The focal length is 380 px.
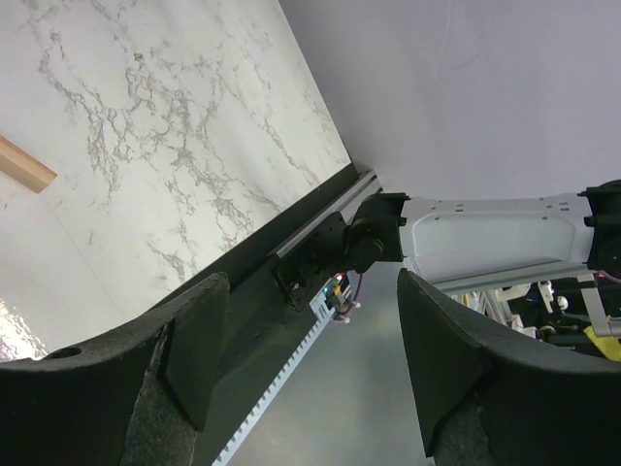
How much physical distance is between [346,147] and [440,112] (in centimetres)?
19.5

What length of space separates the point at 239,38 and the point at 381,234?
0.355 metres

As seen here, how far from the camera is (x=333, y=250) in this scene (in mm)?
515

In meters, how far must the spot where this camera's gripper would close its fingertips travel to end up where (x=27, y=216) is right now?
0.260

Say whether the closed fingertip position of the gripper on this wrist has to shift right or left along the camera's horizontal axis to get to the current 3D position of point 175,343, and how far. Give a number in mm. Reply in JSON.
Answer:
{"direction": "left", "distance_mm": 33}

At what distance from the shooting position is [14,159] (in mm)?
269

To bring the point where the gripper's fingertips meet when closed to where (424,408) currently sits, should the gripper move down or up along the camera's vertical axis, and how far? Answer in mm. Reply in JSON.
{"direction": "down", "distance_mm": 34}

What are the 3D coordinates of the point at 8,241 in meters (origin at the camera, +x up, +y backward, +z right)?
(-0.005, -0.273, -0.224)

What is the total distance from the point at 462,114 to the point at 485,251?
0.347m

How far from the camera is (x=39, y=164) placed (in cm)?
28.0

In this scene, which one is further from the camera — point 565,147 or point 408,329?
point 565,147

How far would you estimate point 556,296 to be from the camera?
4.022 feet

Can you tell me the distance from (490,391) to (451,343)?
20 millimetres

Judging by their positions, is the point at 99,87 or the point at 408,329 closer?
the point at 408,329

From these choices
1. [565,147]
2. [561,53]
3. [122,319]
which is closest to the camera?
[122,319]

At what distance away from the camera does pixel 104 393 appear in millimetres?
63

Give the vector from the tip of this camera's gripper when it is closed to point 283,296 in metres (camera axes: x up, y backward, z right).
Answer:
(-0.060, -0.335, -0.039)

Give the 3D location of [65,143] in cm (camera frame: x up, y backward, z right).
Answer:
(7.8, -32.1, -21.4)

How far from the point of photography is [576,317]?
1.215 meters

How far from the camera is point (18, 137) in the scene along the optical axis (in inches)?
11.62

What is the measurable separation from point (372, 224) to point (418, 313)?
0.339 metres

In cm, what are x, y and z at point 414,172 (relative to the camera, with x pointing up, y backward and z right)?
(12.5, -76.6, 19.9)

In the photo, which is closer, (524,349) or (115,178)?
(524,349)

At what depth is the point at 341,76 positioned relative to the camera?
0.716 meters

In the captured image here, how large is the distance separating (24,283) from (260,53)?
0.458m

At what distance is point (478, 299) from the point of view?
1.143m

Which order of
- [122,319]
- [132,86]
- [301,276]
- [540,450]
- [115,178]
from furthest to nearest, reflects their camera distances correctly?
[301,276] → [132,86] → [115,178] → [122,319] → [540,450]
